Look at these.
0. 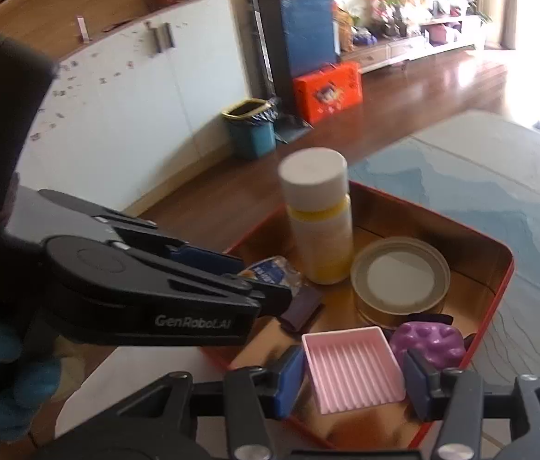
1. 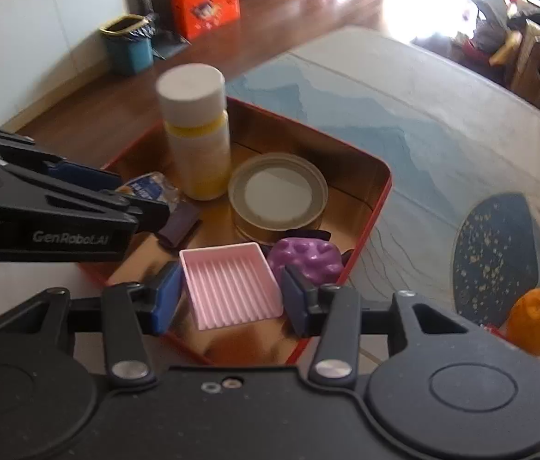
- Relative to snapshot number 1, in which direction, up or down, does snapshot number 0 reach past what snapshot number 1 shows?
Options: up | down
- up
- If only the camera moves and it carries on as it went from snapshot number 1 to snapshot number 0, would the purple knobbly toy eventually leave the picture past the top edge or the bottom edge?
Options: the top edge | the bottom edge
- the bottom edge
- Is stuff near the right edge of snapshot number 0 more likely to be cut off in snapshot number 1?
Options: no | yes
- no
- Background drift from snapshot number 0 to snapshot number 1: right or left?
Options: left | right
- left
